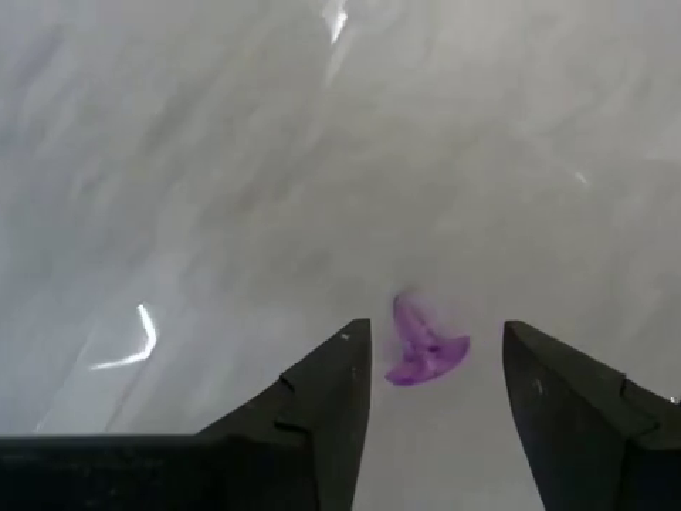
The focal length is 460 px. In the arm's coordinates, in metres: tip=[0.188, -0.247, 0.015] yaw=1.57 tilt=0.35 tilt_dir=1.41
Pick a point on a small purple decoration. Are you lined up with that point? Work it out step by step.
Small purple decoration: pixel (432, 352)
Where the gripper would land: (412, 306)
Error right in the image ≈ 0.006 m
Error up in the image ≈ -0.016 m
Image right, in the arm's axes = (cos(yaw), sin(yaw)) = (cos(1.57), sin(1.57)) = (0.001, 1.000)
Image up, in the arm's axes = (-sin(yaw), cos(yaw)) = (-1.000, 0.001)
Move = error right × image right + error up × image up = 0.006 × (0.001, 1.000) + (-0.016) × (-1.000, 0.001) = (0.016, 0.006) m
New position = tip + move = (0.188, -0.247) + (0.016, 0.006) = (0.204, -0.241) m
Length of the move = √(0.016² + 0.006²) = 0.017 m
Lined up (within 0.02 m)? 0.017 < 0.02, so yes
